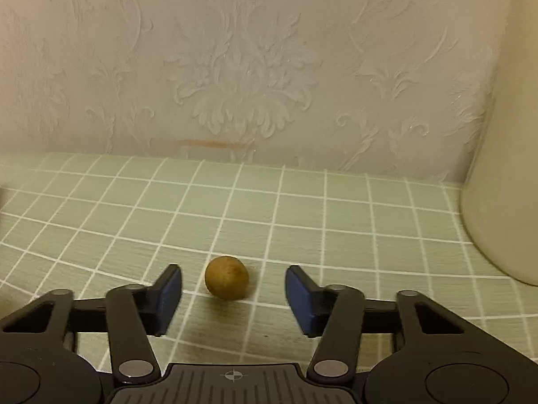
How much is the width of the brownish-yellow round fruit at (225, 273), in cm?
About 2.5 centimetres across.

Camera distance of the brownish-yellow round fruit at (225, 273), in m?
About 0.180 metres from the camera.

